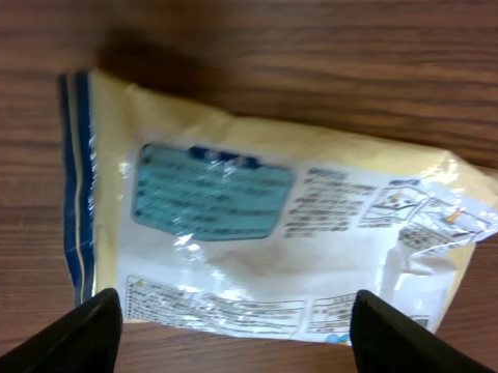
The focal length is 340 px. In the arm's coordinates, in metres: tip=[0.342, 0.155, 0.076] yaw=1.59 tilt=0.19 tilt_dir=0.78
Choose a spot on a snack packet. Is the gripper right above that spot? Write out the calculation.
Snack packet: pixel (243, 217)
Going straight down, the gripper lands at: (216, 186)
Gap right in the image ≈ 0.013 m
Gap up in the image ≈ -0.017 m
Image right, in the arm's axes = (cos(yaw), sin(yaw)) = (cos(1.59), sin(1.59)) = (-0.019, 1.000)
Image up, in the arm's axes = (-sin(yaw), cos(yaw)) = (-1.000, -0.019)
Move = gap right · image right + gap up · image up = 0.013 · (-0.019, 1.000) + (-0.017) · (-1.000, -0.019) = (0.017, 0.013) m
New position = tip + move = (0.342, 0.155) + (0.017, 0.013) = (0.359, 0.168) m
Distance to move = √(0.017² + 0.013²) = 0.021 m
Lined up (within 0.02 m)? 0.021 ≥ 0.02, so no
